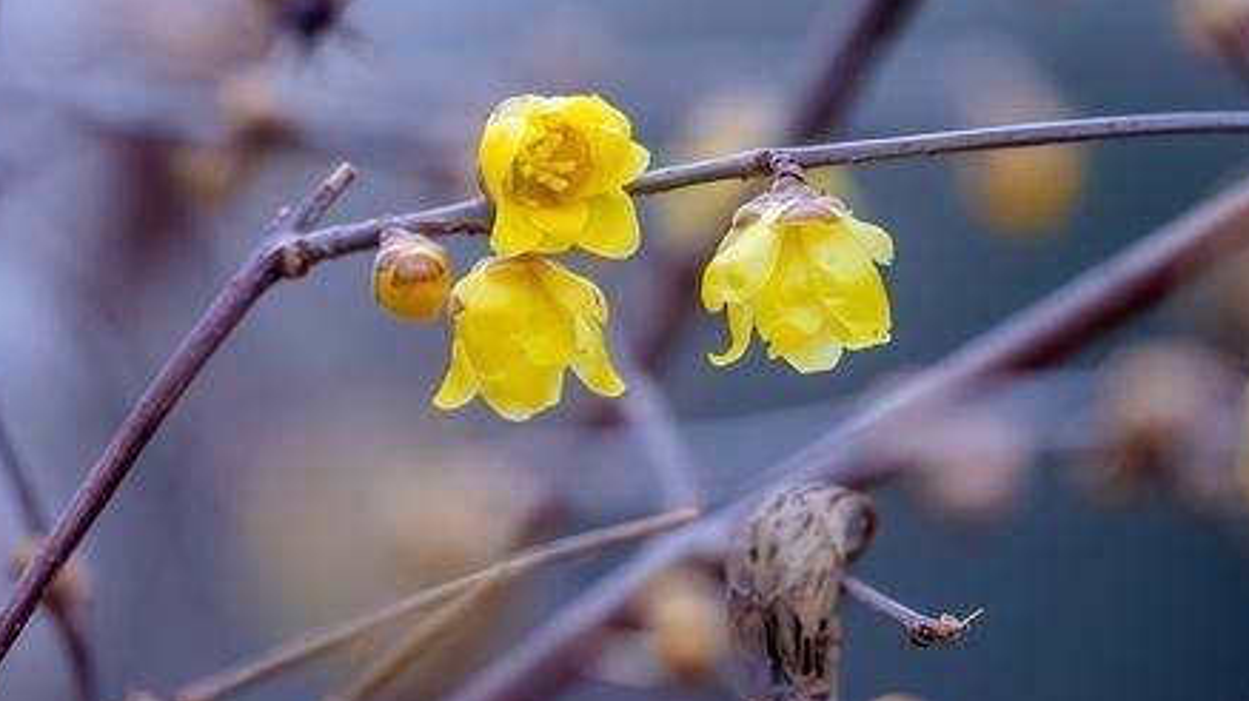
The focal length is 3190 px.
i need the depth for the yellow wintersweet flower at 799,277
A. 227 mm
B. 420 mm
B
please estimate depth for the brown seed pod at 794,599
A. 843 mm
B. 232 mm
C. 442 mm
C
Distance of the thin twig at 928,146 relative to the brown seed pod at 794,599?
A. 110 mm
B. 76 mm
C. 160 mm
B
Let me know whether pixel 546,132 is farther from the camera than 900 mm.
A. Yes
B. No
B
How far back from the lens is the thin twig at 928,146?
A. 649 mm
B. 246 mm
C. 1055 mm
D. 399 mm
D
